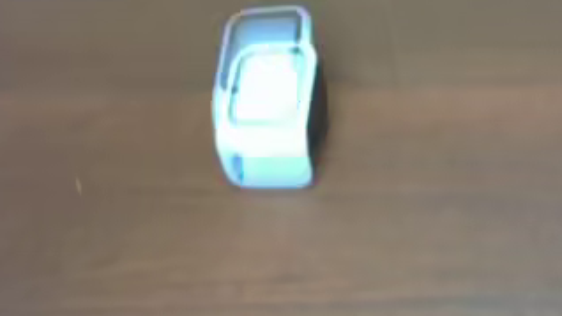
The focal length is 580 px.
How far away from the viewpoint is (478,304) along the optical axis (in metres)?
0.406

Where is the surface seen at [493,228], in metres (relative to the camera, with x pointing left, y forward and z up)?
(-0.175, 0.451, -0.058)

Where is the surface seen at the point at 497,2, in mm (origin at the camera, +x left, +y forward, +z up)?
(-203, 524, 146)

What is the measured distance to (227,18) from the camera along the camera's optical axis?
0.657 m

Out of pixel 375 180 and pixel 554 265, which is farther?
pixel 375 180

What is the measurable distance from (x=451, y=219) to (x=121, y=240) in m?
0.314

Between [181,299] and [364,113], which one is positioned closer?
[181,299]

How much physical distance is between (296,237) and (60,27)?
0.455m

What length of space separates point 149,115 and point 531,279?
48.5 centimetres

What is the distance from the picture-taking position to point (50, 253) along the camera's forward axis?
1.924 feet

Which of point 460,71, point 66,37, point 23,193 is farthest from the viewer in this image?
point 66,37

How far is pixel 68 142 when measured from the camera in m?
0.727

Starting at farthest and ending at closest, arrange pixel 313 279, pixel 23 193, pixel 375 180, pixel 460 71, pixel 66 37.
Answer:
pixel 66 37 → pixel 23 193 → pixel 460 71 → pixel 375 180 → pixel 313 279

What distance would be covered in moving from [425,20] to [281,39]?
144 millimetres

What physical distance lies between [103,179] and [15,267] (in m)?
0.125

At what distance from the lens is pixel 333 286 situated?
45.7 centimetres

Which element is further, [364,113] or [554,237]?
[364,113]

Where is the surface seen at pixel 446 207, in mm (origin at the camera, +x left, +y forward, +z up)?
(-144, 482, -43)

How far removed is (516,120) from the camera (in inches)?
20.93

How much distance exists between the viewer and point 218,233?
53.9cm

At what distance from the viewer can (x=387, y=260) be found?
45.9cm

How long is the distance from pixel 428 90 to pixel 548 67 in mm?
123

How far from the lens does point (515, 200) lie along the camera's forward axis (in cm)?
46.4
